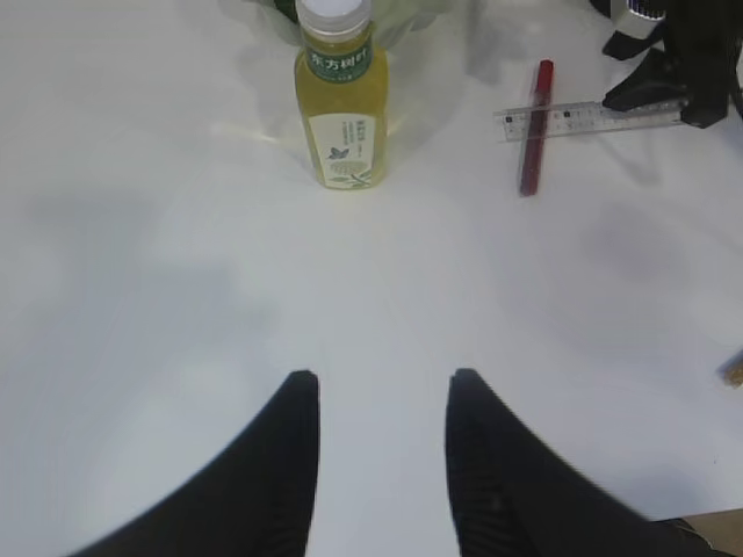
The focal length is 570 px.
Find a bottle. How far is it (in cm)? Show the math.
Position in the image: (341, 74)
Edge pixels: (297, 95), (387, 95)
Apparent size = 387 - 297 = 90 px
Real size ~ 5.7 cm
Distance from the camera = focal length * real size / apparent size = 570 * 5.7 / 90 = 36.1 cm
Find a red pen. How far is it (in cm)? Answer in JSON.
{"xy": [542, 93], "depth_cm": 50.6}
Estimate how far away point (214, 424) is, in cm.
43.6
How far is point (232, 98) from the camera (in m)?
0.514
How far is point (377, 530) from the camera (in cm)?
41.5
